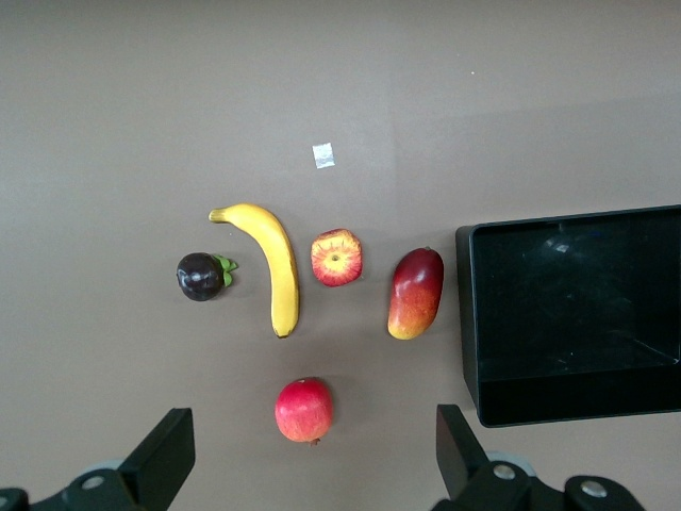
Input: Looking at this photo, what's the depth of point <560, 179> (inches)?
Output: Looks like 21.2 in.
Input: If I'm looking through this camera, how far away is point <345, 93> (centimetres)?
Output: Roughly 52.6 cm.
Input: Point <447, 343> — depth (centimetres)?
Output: I'd estimate 57.1 cm.
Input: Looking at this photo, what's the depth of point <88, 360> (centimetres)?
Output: Somewhere near 57.9 cm.
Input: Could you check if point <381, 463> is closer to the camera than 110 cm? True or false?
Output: true
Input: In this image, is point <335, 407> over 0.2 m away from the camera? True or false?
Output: true
